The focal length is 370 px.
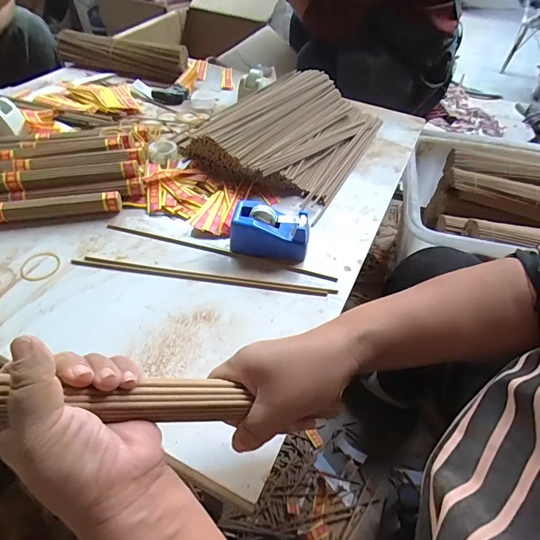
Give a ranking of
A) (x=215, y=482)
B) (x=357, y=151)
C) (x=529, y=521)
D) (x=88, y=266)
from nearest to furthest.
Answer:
(x=529, y=521) → (x=215, y=482) → (x=88, y=266) → (x=357, y=151)

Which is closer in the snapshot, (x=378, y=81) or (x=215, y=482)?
(x=215, y=482)

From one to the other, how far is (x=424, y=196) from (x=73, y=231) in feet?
3.09

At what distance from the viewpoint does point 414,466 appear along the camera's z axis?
2.388 feet

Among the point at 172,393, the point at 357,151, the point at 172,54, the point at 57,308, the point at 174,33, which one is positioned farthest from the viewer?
the point at 174,33

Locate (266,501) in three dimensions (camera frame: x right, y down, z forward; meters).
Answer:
(-0.007, 0.415, 0.655)

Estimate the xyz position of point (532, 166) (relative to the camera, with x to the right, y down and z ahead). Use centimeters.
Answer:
(65.6, -25.8, 91.5)

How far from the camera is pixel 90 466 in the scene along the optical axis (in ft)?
0.62

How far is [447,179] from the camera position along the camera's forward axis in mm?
905

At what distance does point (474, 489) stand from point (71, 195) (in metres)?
0.55

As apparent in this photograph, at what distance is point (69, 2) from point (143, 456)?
2.59 m

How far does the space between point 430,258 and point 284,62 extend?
1.04m

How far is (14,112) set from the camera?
0.62 m

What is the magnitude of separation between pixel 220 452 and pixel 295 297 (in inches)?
7.46

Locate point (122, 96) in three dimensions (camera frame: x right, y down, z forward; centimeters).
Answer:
(-30.6, -36.0, 75.7)

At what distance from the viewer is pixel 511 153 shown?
0.93 metres

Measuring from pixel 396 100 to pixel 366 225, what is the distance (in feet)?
2.22

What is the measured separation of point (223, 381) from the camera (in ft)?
0.84

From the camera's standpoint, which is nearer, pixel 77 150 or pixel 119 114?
pixel 77 150

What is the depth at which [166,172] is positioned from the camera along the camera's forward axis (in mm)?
571

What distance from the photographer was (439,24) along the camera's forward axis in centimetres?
94.0

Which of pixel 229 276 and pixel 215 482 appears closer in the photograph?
pixel 215 482

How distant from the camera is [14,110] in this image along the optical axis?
0.62 meters
